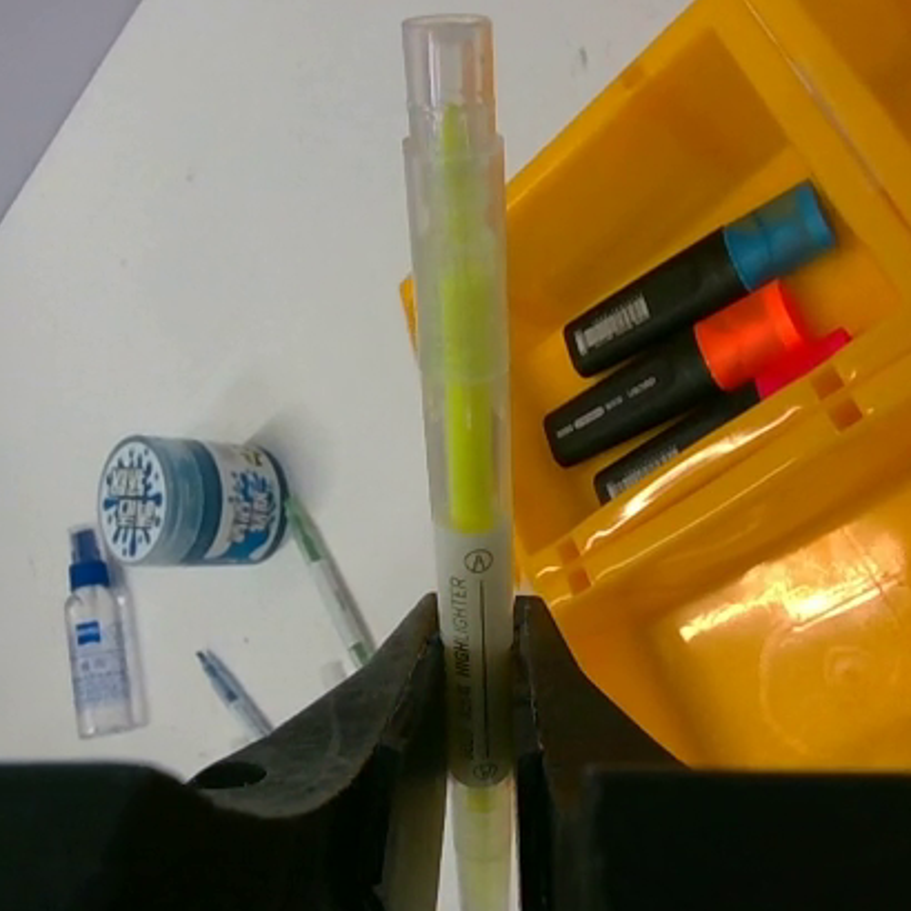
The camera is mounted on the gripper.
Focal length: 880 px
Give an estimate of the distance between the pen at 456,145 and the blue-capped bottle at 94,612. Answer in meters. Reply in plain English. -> The vector from the pen at 456,145 to the blue-capped bottle at 94,612 has a length of 0.518 meters.
